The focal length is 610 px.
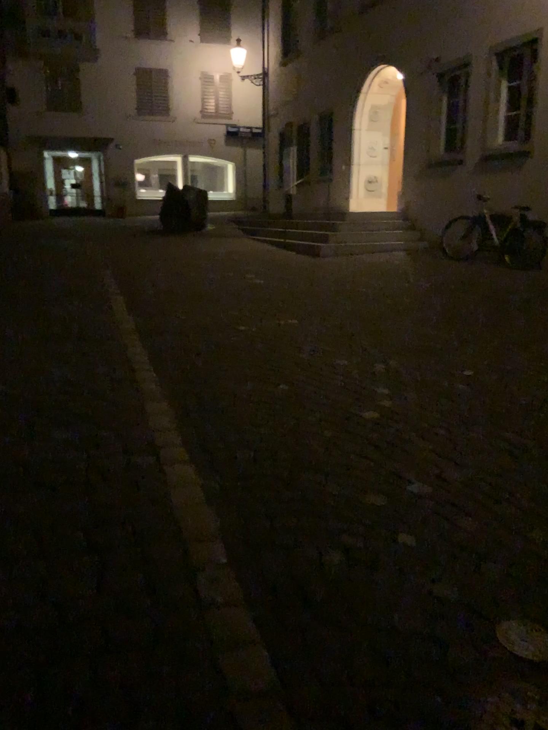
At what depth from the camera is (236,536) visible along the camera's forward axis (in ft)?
7.74

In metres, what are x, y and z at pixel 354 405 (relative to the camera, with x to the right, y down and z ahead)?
(0.49, 0.29, 3.66)

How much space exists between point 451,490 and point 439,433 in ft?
2.10

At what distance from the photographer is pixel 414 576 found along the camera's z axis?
212cm

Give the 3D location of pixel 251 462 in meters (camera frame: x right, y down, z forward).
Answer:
(-0.11, 0.51, 2.95)

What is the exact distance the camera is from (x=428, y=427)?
11.0 feet

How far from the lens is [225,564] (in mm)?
2168

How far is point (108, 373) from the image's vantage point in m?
4.13

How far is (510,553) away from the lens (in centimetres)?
224

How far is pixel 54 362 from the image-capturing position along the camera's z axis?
4.31 metres

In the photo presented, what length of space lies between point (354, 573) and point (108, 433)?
1595 mm

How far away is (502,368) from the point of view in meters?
4.38

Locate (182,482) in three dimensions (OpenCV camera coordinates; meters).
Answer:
(-0.40, 0.56, 2.71)

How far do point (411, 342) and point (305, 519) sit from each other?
282cm

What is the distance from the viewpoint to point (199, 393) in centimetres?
386
